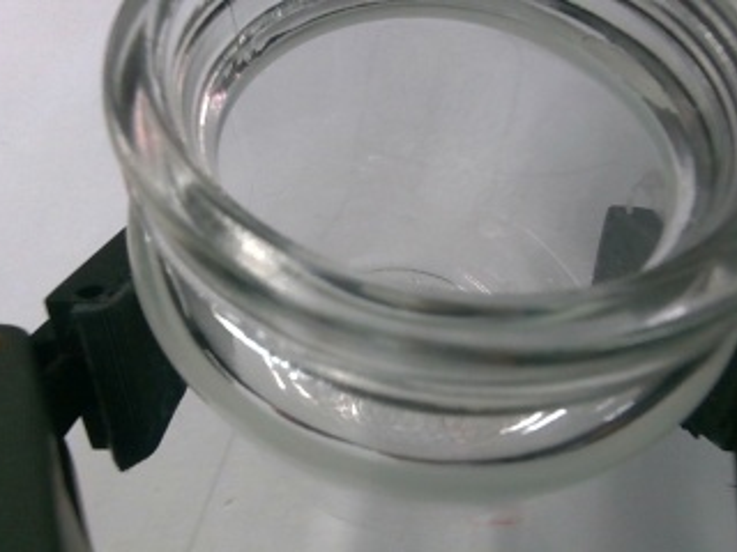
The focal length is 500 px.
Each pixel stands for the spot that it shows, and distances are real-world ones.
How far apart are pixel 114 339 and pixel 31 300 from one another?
0.702ft

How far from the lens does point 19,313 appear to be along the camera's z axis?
24.3 cm

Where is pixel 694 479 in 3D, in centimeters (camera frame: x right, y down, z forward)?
(13.1, 8.2, 19.6)

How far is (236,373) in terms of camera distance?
75mm

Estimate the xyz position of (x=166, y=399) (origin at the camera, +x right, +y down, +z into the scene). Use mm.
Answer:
(-35, 21, 87)

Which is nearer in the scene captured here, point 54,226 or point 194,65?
point 194,65

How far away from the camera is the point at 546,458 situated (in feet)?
0.233

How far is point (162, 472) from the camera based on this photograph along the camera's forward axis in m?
0.205

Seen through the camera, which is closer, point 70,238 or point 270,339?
point 270,339

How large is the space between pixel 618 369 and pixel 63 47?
0.412 m

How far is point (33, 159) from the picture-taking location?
0.295m

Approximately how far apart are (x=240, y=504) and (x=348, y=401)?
0.153m

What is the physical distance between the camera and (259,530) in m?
0.193

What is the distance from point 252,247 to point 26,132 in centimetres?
31.5

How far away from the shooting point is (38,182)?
11.22 inches

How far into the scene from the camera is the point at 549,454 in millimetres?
71

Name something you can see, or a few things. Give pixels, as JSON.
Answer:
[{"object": "clear glass jar", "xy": [466, 231]}]

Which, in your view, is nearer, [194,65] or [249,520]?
[194,65]
